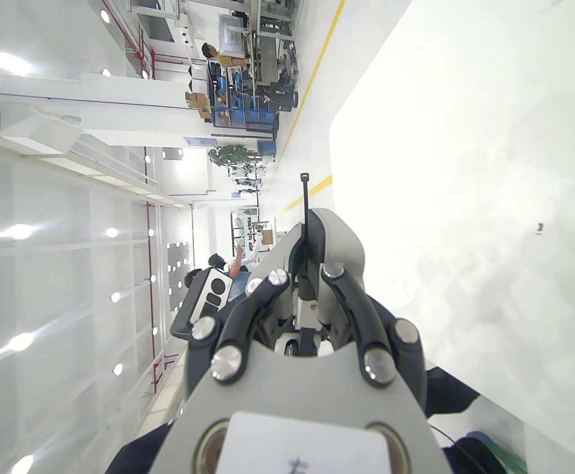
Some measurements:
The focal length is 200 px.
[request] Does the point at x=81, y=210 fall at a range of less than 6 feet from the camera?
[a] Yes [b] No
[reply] b
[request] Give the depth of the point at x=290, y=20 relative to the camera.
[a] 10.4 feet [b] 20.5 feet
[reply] a
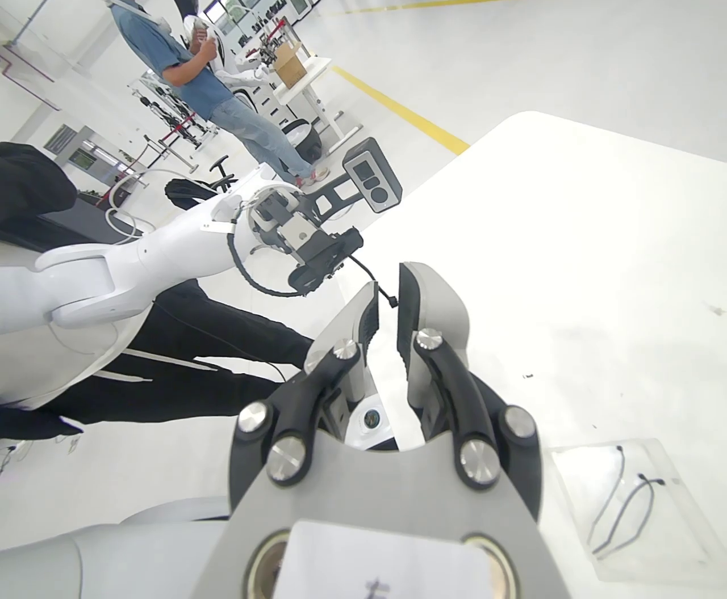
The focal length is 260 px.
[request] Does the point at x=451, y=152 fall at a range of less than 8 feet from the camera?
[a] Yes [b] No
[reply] a
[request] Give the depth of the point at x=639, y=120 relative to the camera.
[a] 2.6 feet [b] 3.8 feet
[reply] b
